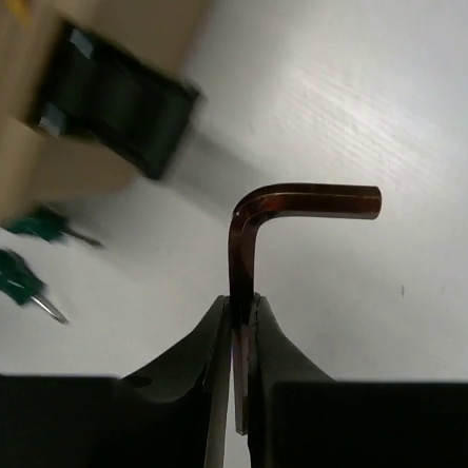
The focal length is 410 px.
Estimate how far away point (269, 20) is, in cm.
31.8
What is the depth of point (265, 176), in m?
0.338
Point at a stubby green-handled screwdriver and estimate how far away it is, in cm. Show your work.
Location: (3, 269)
Edges: (15, 301), (33, 274)
Span in the image = sqrt((33 - 15)^2 + (301 - 274)^2) = 32 px
Physical span: about 2.9 cm
Distance from the camera = focal length * physical span / span in the image = 410 * 2.9 / 32 = 37.2 cm
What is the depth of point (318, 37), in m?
0.313
